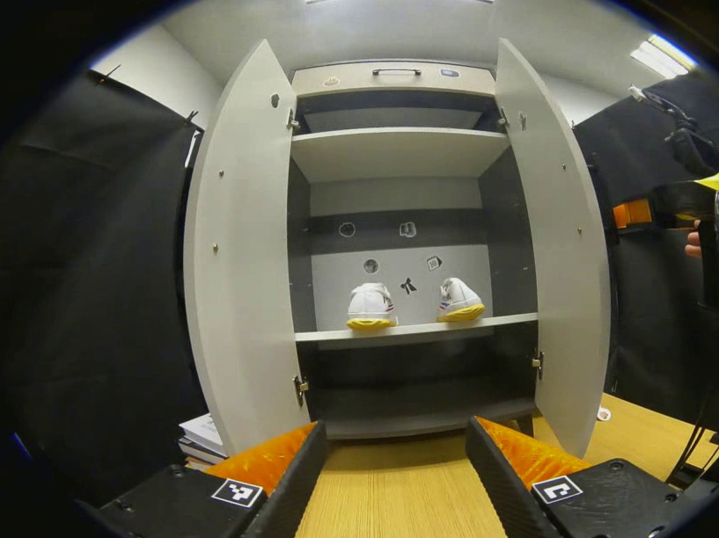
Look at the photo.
the shoe at (370,300) measured width ... 7.1 cm.
viewer distance to the shoe at (370,300) ... 44.5 cm.
